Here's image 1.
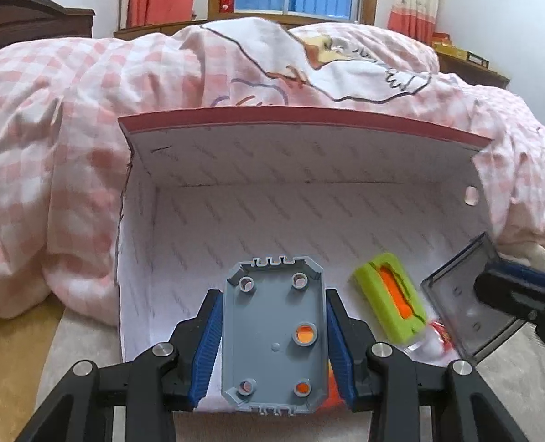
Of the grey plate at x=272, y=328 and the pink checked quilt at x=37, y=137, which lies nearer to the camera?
grey plate
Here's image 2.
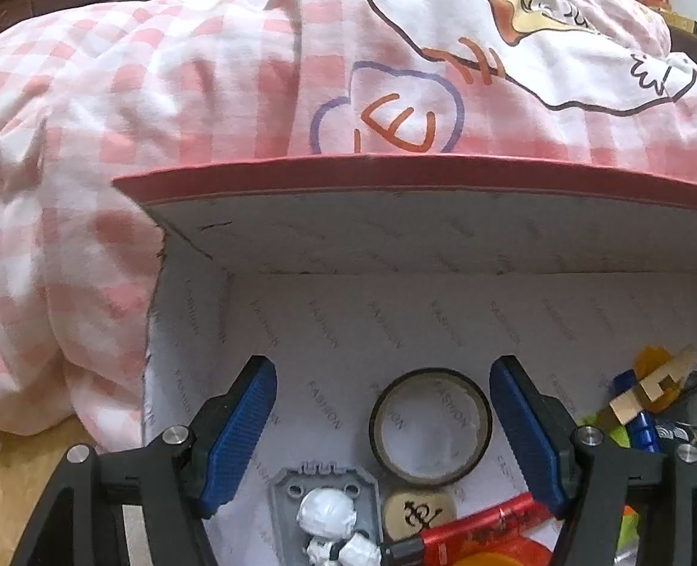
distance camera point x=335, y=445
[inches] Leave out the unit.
5.8
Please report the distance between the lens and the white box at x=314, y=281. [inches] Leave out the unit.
6.6
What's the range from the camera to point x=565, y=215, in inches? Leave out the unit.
4.1
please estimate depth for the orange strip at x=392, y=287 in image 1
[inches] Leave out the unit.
7.8
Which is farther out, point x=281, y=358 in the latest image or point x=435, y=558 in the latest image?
point x=281, y=358 in the latest image
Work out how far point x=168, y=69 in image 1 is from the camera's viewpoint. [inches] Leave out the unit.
8.0
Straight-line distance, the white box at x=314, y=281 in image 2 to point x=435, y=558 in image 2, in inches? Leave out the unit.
5.1
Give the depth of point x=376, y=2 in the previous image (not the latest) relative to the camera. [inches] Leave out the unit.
79.2
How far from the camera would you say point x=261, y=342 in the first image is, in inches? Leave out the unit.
4.2
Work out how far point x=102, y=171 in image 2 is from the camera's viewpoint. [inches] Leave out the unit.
4.9
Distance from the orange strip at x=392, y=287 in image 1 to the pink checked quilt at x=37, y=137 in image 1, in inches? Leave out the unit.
12.3
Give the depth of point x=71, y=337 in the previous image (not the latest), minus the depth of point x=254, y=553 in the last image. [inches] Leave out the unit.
1.7
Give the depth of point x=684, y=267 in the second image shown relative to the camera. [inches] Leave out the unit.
5.6
